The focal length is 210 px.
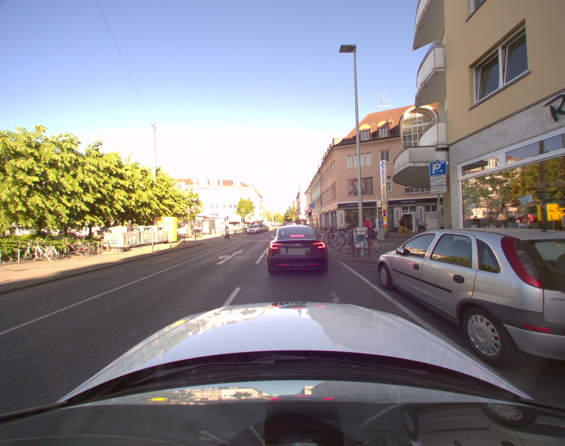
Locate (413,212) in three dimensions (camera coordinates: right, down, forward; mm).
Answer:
(14714, -1073, 24408)

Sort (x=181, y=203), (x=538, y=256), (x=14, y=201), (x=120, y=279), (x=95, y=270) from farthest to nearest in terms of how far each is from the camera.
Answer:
(x=181, y=203), (x=14, y=201), (x=95, y=270), (x=120, y=279), (x=538, y=256)

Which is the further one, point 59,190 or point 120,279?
point 59,190

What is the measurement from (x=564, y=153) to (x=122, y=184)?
66.7 ft

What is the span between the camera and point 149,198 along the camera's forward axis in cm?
1742

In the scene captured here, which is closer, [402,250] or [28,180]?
[402,250]

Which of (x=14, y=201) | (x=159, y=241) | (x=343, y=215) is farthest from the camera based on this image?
(x=343, y=215)

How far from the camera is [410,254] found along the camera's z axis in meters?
3.77

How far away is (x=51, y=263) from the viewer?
32.0ft

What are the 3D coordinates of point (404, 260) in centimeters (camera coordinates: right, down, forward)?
(215, 70, 385)

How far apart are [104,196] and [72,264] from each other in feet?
20.6

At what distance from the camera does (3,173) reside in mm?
9767

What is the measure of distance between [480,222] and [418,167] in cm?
309

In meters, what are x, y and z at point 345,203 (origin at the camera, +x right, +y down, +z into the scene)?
(7.48, -2.29, 26.89)

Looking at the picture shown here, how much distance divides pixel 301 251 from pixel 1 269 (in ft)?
41.1

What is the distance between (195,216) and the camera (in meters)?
34.6

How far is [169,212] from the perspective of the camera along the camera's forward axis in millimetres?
20590

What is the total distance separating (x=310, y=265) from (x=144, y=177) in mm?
18330

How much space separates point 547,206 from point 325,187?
30835 millimetres

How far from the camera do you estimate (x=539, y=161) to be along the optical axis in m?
5.74

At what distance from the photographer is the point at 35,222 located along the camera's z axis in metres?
10.3

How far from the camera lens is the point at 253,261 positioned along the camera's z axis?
28.6ft

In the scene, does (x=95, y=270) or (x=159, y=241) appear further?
(x=159, y=241)
